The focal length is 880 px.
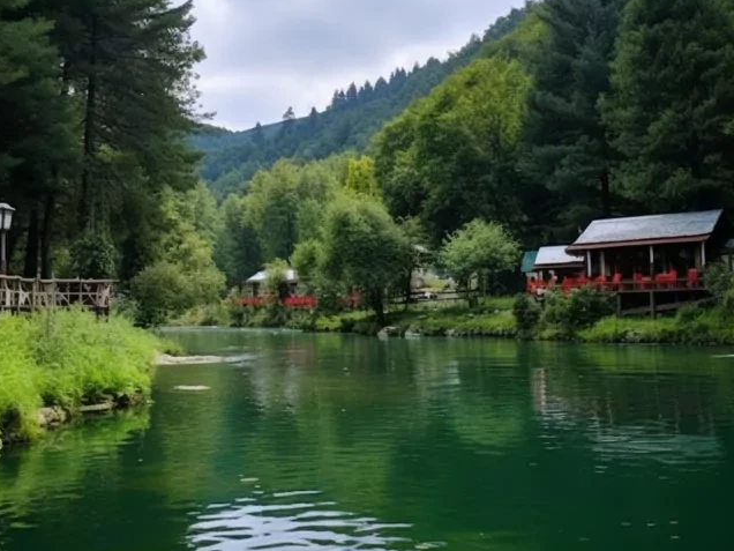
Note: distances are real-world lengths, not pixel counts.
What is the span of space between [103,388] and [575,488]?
495 inches

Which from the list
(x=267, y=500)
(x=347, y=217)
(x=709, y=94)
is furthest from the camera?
(x=347, y=217)

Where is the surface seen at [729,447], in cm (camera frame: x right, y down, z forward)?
(604, 286, 1470)

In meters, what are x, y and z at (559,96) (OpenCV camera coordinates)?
(14.11, -13.14, 64.88)

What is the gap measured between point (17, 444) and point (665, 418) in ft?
41.6

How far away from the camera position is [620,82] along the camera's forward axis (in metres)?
55.3

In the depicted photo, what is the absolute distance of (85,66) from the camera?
3696 centimetres

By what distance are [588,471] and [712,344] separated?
30274mm

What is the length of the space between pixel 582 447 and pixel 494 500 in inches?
165

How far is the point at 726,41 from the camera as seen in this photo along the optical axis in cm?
5128

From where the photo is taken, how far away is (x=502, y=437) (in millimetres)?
16249

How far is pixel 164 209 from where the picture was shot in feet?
165

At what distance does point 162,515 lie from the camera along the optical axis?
431 inches

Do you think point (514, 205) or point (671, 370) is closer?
point (671, 370)

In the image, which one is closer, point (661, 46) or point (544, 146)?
point (661, 46)

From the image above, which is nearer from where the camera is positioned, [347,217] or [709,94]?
[709,94]

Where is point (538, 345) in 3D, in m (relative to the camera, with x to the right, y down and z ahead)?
(8.47, 3.48, 43.64)

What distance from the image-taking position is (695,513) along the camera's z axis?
34.3ft

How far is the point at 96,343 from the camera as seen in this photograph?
2262cm

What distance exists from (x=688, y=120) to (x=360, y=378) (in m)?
31.7

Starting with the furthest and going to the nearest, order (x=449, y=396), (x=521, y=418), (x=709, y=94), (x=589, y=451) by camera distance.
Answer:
(x=709, y=94), (x=449, y=396), (x=521, y=418), (x=589, y=451)

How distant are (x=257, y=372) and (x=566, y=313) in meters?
22.7

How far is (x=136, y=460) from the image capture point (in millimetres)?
14599
